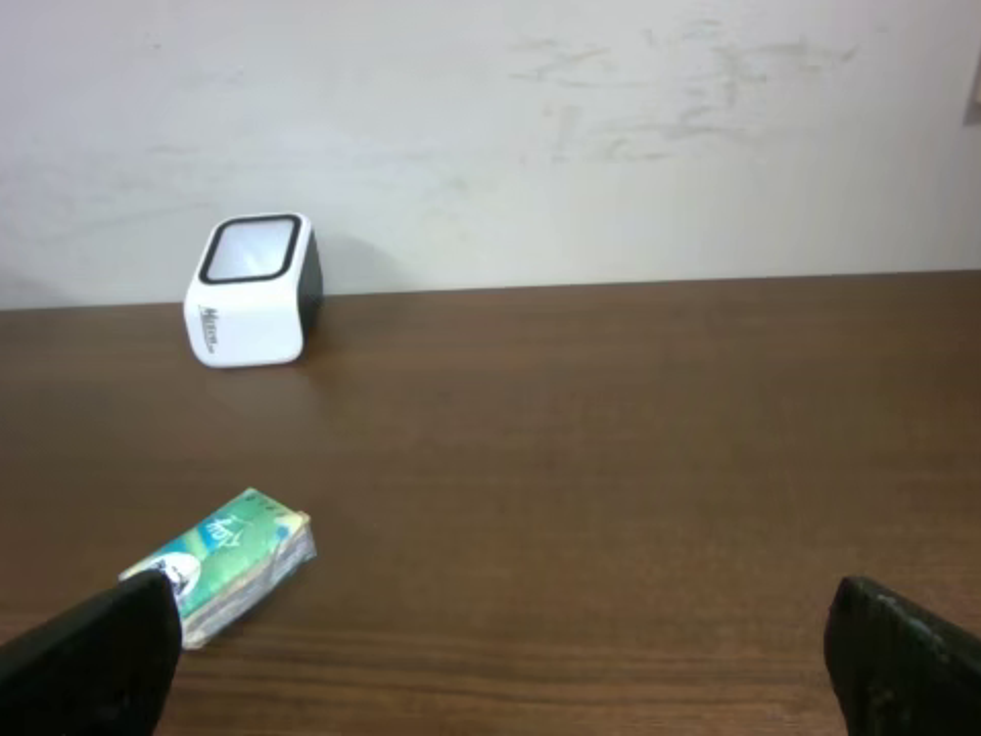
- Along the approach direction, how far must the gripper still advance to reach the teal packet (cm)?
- 16.7 centimetres
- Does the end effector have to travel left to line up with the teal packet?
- yes
